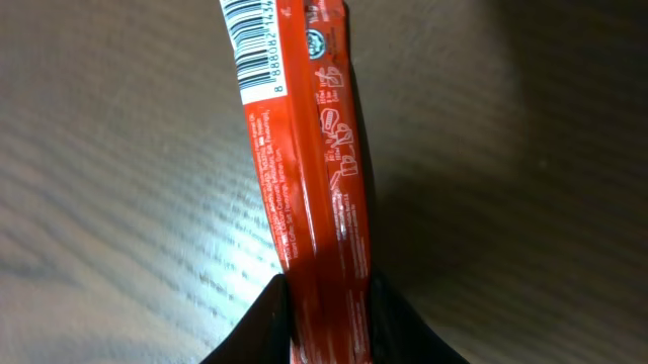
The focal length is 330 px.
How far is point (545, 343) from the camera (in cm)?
9.0
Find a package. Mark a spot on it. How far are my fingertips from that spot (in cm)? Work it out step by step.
Where the fingertips would meet: pixel (320, 301), depth ≈ 9.5 cm
Package: pixel (287, 31), depth ≈ 8.4 cm
Ahead = object depth - fingertip depth = 8.4 - 9.5 = -1.1 cm
Right of the fingertips ≈ -0.9 cm
Down from the fingertips ≈ -7.3 cm
Distance = sqrt(ahead^2 + right^2 + down^2) = sqrt((-1.1)^2 + (-0.9)^2 + (-7.3)^2) = 7.4 cm
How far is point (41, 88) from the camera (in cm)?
11.0
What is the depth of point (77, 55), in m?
0.106
